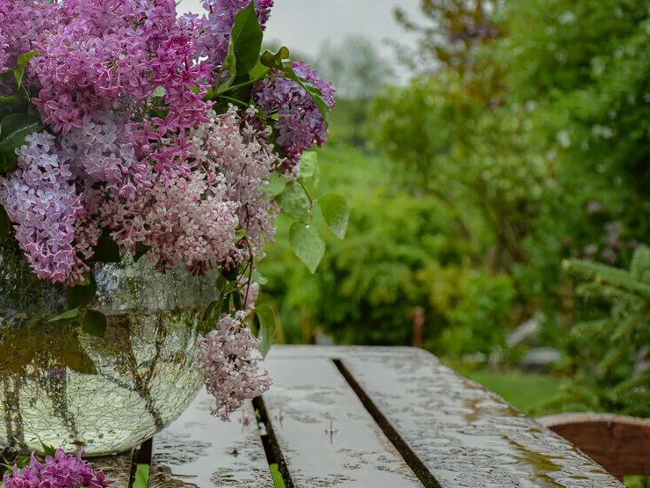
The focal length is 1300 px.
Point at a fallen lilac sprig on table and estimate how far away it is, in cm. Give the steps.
Location: (53, 476)
Edge pixels: (3, 480), (113, 480)
Apparent span = 113 - 3 = 110 px
Physical span: about 8.6 cm
Depth = focal length * physical span / apparent span = 1300 * 8.6 / 110 = 101.6 cm
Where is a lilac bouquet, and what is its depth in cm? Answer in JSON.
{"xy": [55, 138], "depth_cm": 93.9}
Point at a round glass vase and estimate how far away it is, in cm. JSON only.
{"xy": [61, 354], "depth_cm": 99.9}
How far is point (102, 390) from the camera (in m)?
1.01
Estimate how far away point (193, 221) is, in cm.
92.5
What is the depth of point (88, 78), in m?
0.90
